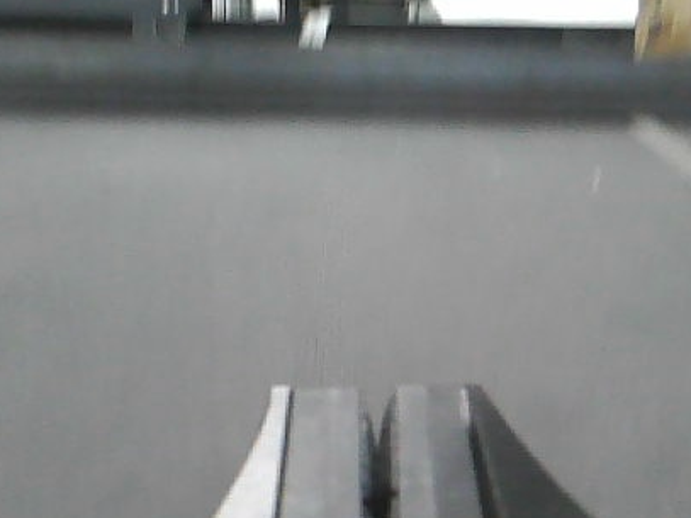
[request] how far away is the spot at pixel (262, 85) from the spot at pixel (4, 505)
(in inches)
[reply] It comes to 25.6 inches.
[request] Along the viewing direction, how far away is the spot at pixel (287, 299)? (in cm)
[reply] Approximately 56.1 centimeters.
